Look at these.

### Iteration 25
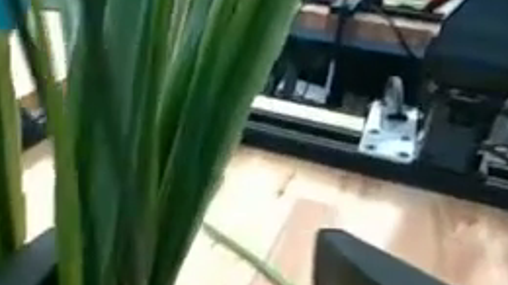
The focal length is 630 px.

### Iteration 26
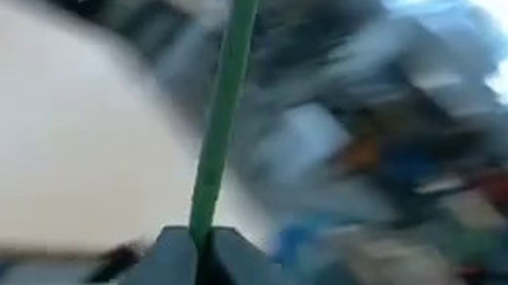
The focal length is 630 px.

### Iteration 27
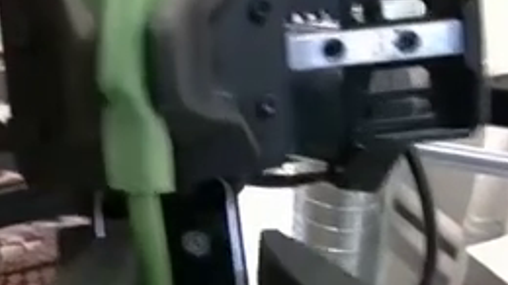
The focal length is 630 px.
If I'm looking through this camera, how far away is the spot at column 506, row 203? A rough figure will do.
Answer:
231 cm
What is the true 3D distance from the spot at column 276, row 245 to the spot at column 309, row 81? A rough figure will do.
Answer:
10 cm
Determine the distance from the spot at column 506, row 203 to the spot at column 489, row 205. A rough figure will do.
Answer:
10 cm
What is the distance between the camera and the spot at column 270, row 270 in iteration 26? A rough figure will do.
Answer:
9 cm
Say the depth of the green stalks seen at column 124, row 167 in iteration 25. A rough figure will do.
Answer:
8 cm
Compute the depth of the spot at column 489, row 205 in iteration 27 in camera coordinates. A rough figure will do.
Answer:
240 cm
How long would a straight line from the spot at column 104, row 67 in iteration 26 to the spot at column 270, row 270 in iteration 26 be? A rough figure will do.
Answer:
123 cm
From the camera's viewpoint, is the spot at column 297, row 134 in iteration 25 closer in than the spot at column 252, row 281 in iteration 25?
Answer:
No
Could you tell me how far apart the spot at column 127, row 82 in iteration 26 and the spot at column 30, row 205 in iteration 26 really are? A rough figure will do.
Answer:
63 cm
